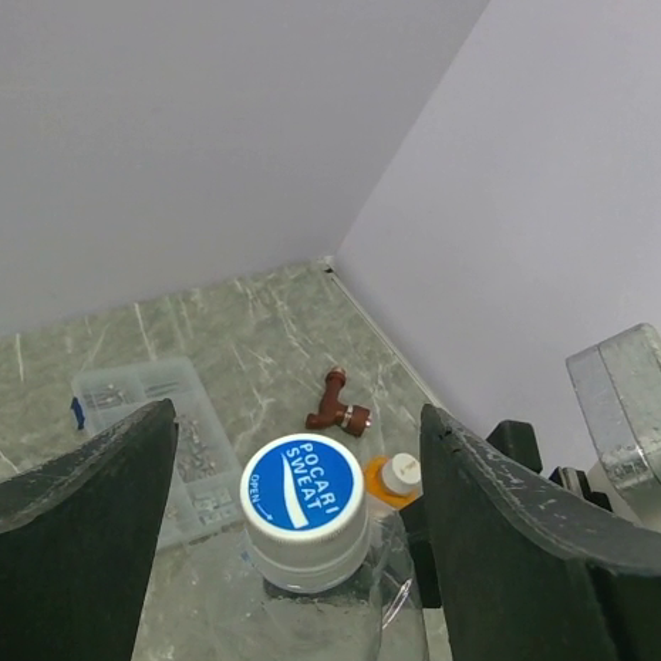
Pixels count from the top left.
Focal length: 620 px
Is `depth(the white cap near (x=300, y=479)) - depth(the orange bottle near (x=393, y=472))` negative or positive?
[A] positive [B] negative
B
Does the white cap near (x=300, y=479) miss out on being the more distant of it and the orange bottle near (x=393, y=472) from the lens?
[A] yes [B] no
A
